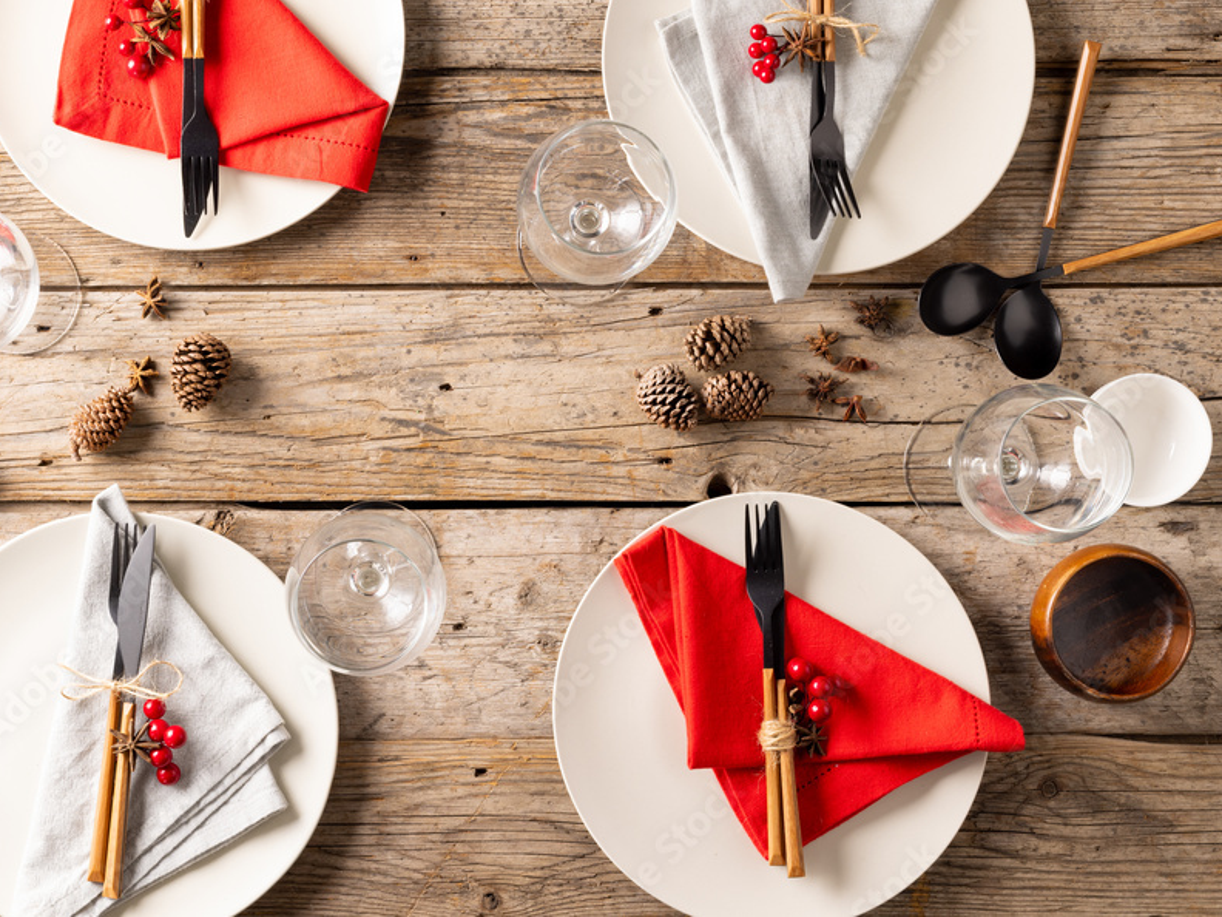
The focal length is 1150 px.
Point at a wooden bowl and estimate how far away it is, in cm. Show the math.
Location: (1113, 624)
Edge pixels: (1032, 602), (1191, 646)
Apparent size = sqrt((1191 - 1032)**2 + (646 - 602)**2) = 165 px
True size ~ 9.9 cm
Distance from the camera = focal length * true size / apparent size = 1150 * 9.9 / 165 = 69.0 cm
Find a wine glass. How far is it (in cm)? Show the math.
Location: (1026, 463)
Edge pixels: (904, 457), (1133, 468)
Apparent size = sqrt((1133 - 904)**2 + (468 - 457)**2) = 229 px
True size ~ 13.5 cm
Distance from the camera = focal length * true size / apparent size = 1150 * 13.5 / 229 = 67.8 cm
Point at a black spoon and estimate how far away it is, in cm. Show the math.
Location: (986, 286)
Edge pixels: (995, 348), (1100, 45)
Apparent size = sqrt((1100 - 995)**2 + (348 - 45)**2) = 321 px
True size ~ 20.1 cm
Distance from the camera = focal length * true size / apparent size = 1150 * 20.1 / 321 = 72.0 cm
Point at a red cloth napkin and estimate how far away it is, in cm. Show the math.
Location: (732, 703)
Edge pixels: (614, 564), (1016, 749)
Apparent size = sqrt((1016 - 614)**2 + (749 - 564)**2) = 443 px
True size ~ 25.7 cm
Distance from the camera = focal length * true size / apparent size = 1150 * 25.7 / 443 = 66.7 cm
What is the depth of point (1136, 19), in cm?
74.3
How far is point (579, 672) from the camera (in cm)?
67.5
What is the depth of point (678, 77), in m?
0.691
